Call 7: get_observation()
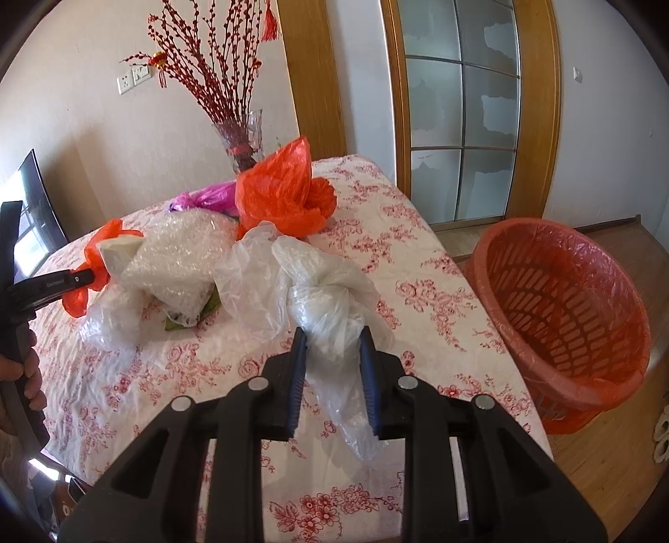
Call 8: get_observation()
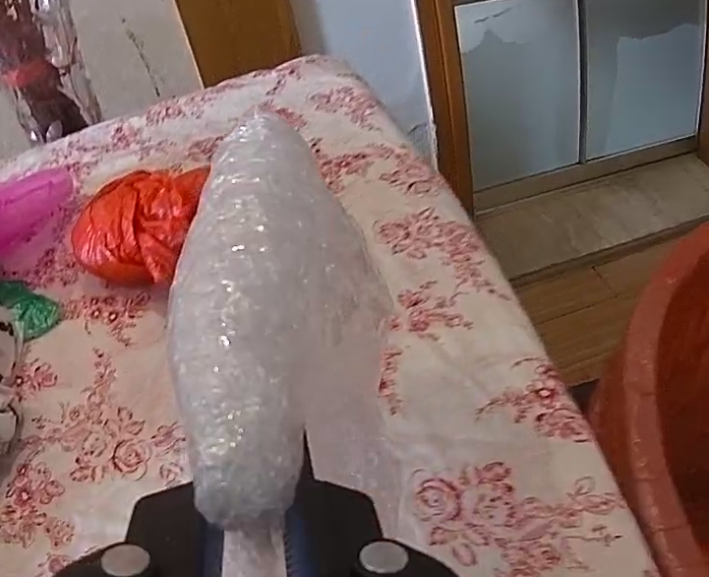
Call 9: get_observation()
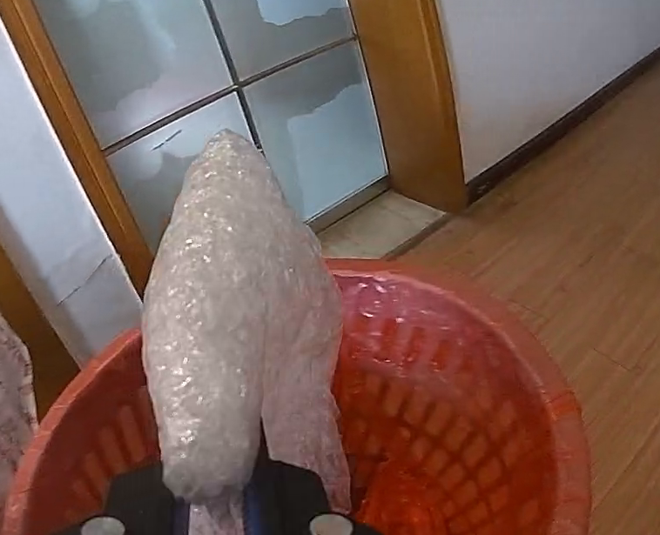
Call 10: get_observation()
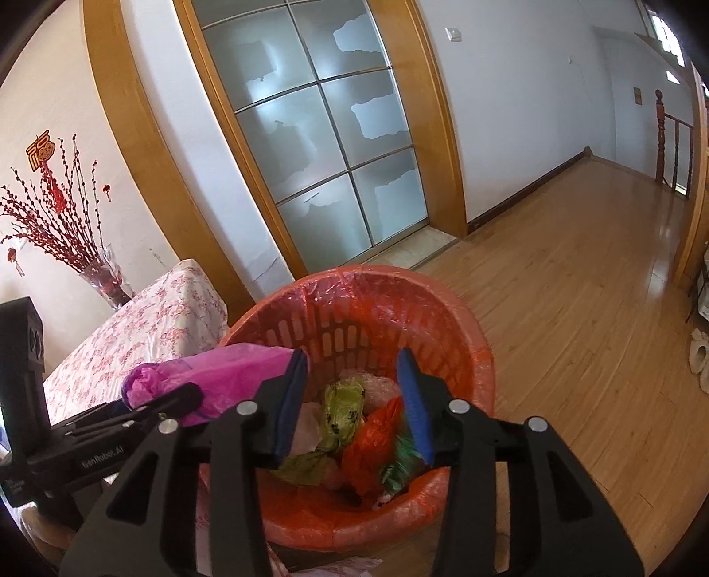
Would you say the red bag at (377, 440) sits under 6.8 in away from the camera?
No.
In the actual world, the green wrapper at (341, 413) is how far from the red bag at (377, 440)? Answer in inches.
Approximately 2.8 in.
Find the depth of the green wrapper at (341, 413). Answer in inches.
Approximately 13.3 in.
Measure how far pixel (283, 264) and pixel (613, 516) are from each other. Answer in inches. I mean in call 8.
Approximately 5.5 in.
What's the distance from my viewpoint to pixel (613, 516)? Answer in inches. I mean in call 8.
Approximately 6.9 in.
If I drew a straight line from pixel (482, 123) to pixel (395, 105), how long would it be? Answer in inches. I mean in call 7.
Approximately 29.5 in.
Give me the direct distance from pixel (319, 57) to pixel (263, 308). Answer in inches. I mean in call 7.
Approximately 35.7 in.
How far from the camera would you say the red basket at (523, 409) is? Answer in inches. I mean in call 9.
Approximately 9.3 in.
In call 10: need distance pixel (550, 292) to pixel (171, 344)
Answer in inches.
Approximately 54.9 in.
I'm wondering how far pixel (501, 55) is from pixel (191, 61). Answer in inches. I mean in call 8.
Approximately 30.6 in.
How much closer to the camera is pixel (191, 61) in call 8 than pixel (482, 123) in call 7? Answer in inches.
9.8 in.
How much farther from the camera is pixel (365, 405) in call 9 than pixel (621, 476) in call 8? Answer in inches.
6.7 in.
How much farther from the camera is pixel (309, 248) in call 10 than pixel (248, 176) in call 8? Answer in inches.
52.7 in.
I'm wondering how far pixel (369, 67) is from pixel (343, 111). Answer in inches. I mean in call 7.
Approximately 8.0 in.
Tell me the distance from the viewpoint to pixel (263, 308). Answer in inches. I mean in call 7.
Approximately 5.3 in.
